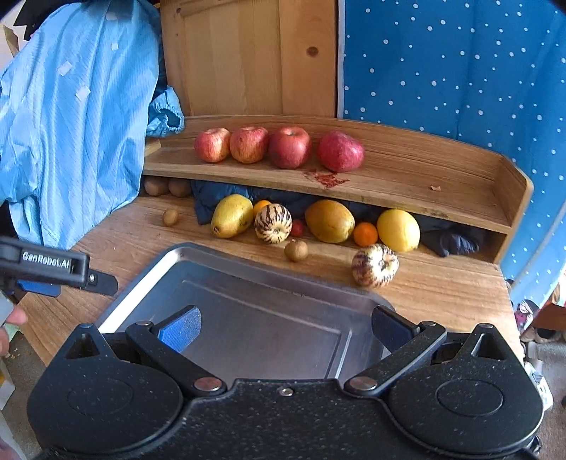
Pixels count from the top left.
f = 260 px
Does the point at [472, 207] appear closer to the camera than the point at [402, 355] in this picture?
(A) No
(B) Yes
(A)
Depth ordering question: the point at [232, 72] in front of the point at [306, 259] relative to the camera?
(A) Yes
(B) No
(B)
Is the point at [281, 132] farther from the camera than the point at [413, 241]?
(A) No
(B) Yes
(B)
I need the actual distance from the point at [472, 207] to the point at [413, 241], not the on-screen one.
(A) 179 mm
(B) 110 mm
(B)
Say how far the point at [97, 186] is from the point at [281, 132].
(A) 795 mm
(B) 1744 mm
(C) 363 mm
(C)
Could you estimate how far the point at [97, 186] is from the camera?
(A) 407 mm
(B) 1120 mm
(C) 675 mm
(A)
